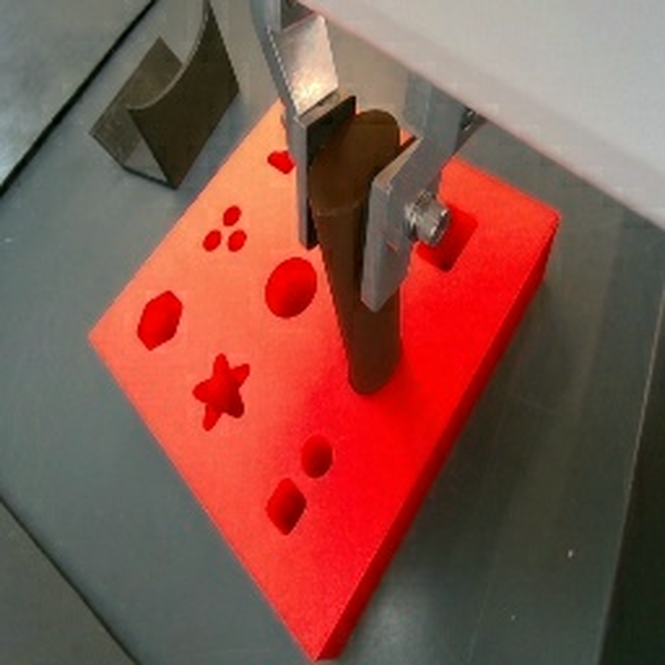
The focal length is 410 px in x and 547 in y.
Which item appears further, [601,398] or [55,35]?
[55,35]

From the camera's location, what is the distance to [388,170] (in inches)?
4.40

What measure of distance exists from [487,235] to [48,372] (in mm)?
367

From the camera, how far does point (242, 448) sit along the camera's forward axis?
23.3 centimetres

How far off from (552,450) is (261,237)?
0.214 metres

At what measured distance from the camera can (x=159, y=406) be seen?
256mm

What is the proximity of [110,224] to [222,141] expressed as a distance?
13.1cm

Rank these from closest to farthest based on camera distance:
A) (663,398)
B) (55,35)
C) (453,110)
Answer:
1. (453,110)
2. (663,398)
3. (55,35)

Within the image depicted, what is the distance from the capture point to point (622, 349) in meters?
0.253

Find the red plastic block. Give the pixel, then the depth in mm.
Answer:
(248,494), 221 mm

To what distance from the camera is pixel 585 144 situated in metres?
0.060

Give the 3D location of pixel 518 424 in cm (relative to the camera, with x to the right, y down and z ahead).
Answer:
(12.0, 4.2, 25.0)

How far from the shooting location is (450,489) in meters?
0.245

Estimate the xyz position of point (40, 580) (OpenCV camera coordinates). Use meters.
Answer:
(-0.188, 0.122, 0.267)

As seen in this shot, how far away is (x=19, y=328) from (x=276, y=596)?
0.344m

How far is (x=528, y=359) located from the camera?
0.264 metres

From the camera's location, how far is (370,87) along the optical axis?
399 millimetres

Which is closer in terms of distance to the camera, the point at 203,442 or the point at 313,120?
the point at 313,120
